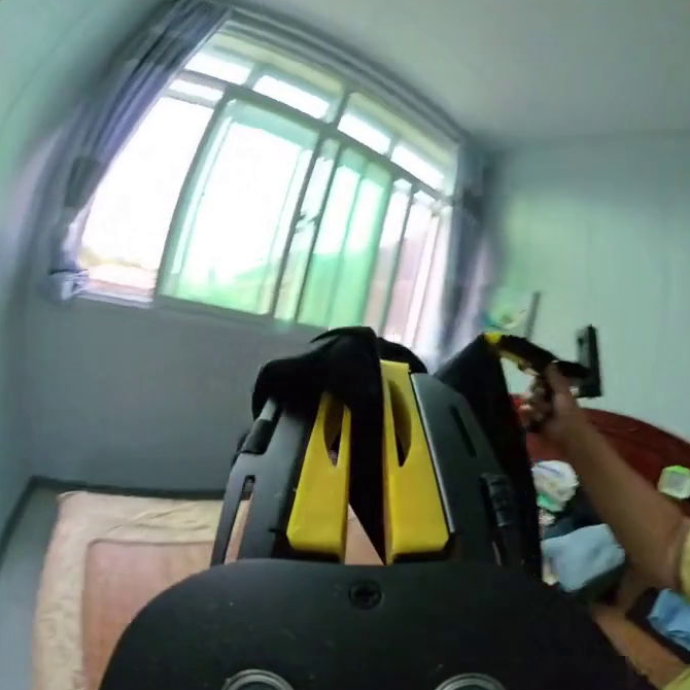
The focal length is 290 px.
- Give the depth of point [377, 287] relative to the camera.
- 85.5 in
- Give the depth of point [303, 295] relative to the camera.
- 73.8 in
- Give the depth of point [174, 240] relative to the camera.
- 56.2 in
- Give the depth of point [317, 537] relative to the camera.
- 2.3 in
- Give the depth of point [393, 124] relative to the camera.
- 79.1 in
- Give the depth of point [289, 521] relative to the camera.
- 2.4 in
